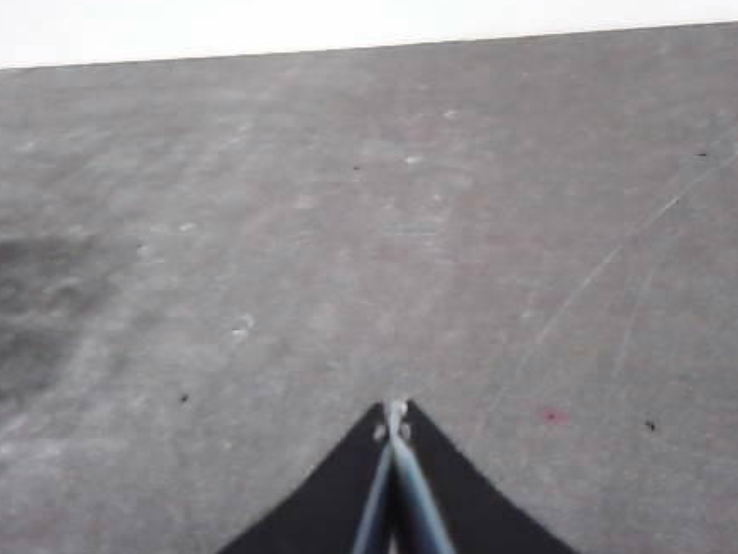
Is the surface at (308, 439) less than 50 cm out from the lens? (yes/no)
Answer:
Yes
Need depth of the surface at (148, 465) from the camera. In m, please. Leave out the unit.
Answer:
0.308
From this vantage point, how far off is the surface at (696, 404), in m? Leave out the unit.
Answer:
0.295
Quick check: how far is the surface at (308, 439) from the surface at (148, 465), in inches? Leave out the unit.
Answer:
2.5
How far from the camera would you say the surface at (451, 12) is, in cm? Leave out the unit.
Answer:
73.8
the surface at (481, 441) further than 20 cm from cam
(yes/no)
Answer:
Yes
